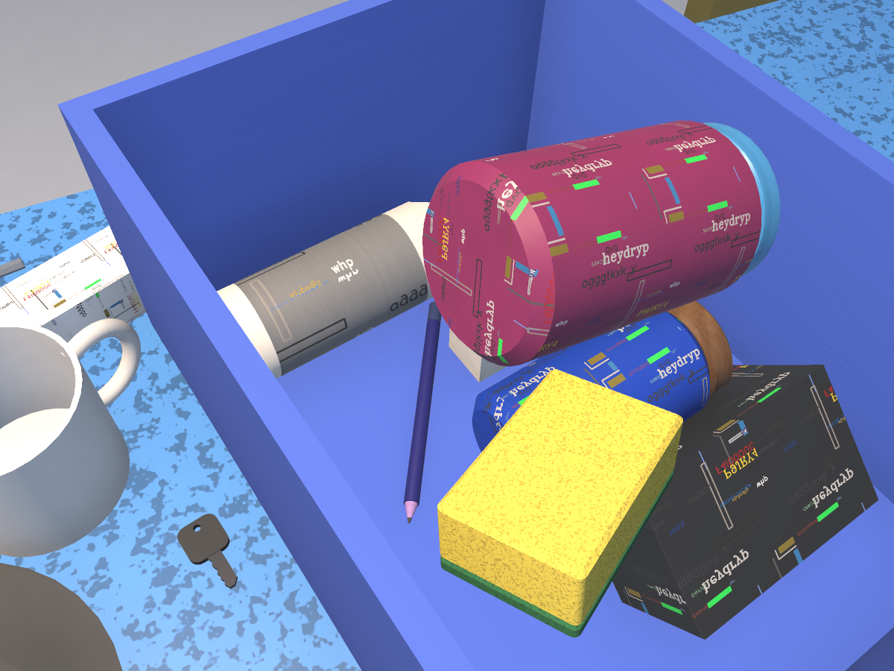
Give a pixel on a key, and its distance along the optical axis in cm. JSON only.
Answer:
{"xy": [208, 546], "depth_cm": 44.3}

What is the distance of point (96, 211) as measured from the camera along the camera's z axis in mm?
588

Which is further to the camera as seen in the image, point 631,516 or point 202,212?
point 202,212

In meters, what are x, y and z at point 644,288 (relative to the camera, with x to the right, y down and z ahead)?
(0.078, -0.018, 0.335)

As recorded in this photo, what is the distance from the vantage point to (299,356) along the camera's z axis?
18.88 inches

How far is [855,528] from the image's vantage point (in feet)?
1.50

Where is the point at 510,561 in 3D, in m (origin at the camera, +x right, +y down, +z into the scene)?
(0.021, 0.074, 0.278)

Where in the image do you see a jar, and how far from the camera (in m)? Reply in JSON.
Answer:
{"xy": [594, 235], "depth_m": 0.312}

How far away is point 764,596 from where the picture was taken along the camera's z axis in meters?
0.43

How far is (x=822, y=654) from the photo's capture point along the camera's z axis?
0.42m

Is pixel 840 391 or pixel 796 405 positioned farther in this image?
pixel 840 391

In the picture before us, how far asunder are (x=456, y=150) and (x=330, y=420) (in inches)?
8.08

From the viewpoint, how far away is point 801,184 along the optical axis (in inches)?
16.50

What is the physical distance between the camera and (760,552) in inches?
15.18

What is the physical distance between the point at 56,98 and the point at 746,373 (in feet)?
5.34

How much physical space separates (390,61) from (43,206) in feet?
0.92

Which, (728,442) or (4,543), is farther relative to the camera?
(4,543)

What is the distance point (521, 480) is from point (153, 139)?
26.3 cm

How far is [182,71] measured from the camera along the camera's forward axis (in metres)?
0.41
